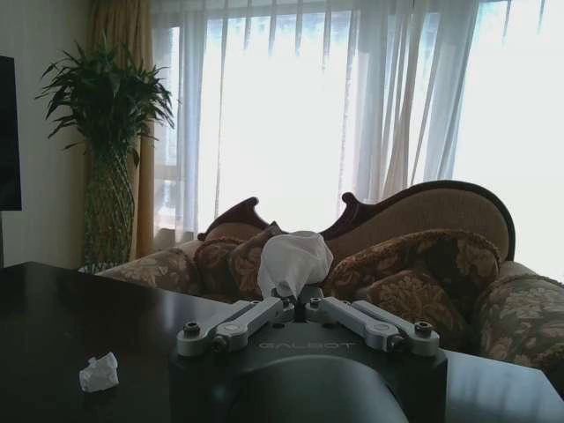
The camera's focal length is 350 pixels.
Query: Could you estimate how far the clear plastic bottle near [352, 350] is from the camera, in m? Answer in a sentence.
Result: I can't find the clear plastic bottle in this picture.
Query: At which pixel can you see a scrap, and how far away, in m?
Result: [99, 373], 0.45 meters
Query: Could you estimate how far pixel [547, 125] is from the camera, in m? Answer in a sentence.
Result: From where the picture was taken, pixel [547, 125] is about 2.05 meters away.
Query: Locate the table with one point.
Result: [53, 325]
